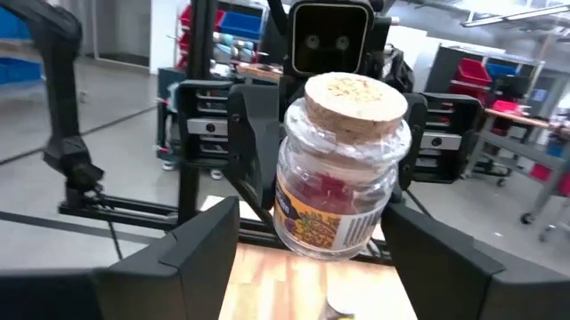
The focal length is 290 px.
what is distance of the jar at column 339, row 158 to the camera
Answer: 8 cm
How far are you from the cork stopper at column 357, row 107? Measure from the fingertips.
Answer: 5 cm
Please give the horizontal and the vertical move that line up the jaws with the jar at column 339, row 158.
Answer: right 0 cm, up 3 cm
